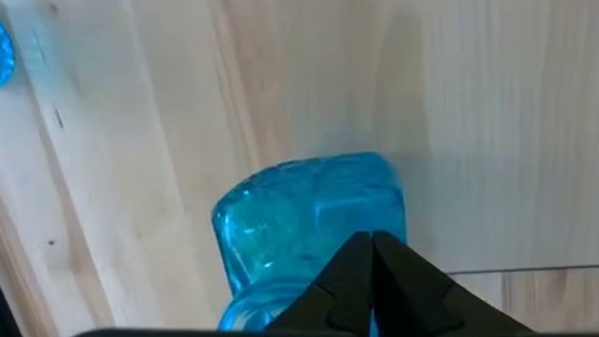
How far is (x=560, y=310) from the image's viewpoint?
0.27m

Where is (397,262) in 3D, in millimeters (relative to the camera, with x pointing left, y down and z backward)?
(-20, 19, -82)

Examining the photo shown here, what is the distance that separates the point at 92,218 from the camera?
324mm

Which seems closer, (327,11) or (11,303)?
(327,11)

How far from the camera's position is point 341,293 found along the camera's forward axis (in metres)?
0.07

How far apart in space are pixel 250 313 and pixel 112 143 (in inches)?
8.98

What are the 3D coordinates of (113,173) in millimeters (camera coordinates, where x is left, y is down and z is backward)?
(134, 4, -308)

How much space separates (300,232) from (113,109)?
0.21m

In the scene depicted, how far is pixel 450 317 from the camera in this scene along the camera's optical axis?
5.9 centimetres

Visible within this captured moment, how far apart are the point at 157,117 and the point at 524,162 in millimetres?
232

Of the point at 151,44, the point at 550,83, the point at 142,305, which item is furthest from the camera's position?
the point at 142,305

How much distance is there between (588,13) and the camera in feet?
0.58

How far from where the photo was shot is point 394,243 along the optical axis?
0.306 feet

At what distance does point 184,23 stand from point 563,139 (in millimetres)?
230

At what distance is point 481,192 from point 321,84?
4.11 inches

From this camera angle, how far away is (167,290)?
33.2 cm

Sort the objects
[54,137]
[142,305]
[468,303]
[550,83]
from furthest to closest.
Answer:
[142,305]
[54,137]
[550,83]
[468,303]

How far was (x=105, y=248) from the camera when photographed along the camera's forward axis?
331 millimetres

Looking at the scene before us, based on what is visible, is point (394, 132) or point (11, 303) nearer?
point (394, 132)

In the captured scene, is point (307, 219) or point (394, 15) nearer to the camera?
point (307, 219)

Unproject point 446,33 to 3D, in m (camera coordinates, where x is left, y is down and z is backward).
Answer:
(-0.072, -0.066, -0.194)

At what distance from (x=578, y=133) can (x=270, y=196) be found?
0.16 meters

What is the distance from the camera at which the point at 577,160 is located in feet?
0.65
